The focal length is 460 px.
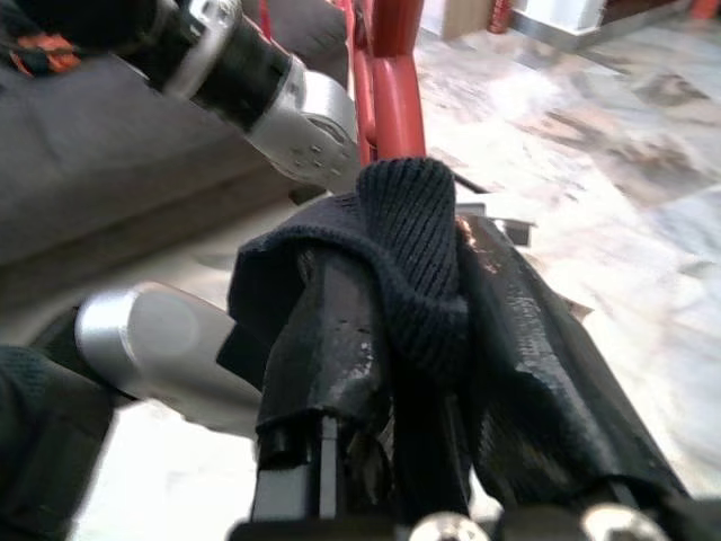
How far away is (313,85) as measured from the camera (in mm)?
267

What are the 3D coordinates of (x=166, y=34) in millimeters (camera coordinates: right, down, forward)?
(-92, -111, 221)

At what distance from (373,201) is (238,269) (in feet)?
0.117

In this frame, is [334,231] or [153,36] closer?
[334,231]

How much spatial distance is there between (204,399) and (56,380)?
0.346 ft

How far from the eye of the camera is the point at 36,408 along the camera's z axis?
0.869ft

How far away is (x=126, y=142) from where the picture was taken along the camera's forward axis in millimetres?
982

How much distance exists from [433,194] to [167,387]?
0.326 meters

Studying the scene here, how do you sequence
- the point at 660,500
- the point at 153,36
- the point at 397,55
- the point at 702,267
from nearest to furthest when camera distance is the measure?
the point at 660,500
the point at 397,55
the point at 153,36
the point at 702,267

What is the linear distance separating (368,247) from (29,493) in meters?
0.287

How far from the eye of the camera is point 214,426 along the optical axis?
398 mm

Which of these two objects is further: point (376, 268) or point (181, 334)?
point (181, 334)

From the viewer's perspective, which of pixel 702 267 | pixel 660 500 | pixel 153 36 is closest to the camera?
pixel 660 500

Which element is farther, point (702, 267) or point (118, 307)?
point (702, 267)

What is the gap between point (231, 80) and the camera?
0.241 meters

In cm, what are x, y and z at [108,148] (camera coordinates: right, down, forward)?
(-52.6, -25.0, 97.1)

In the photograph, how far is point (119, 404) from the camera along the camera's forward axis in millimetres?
341

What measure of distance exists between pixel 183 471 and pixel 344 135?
0.879 m

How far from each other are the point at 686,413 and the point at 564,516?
1110mm

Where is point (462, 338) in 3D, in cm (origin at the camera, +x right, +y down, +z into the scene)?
(1.4, 1.0, 6.2)

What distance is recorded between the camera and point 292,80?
0.258 metres

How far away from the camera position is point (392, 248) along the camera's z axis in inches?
2.66

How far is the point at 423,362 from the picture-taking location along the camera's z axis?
0.063m
